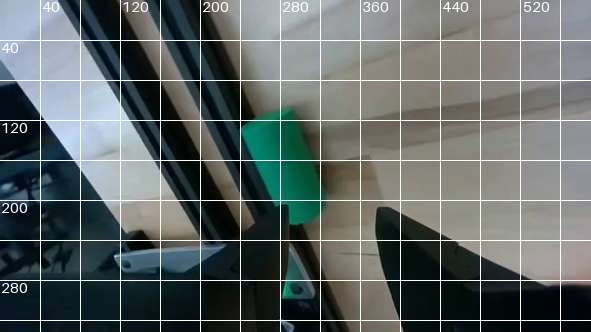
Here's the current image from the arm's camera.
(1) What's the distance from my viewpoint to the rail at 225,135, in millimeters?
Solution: 190 millimetres
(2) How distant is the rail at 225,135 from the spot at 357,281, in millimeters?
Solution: 139 millimetres
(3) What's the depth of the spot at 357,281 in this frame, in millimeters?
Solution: 217 millimetres
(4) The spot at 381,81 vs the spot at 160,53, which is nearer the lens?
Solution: the spot at 381,81
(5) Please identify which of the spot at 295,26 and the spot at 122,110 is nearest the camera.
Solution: the spot at 295,26
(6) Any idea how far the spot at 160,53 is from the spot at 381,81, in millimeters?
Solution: 136 millimetres
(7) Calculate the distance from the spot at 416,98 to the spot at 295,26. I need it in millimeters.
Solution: 70 millimetres
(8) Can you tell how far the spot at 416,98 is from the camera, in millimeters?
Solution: 147 millimetres
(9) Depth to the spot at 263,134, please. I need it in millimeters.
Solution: 153 millimetres
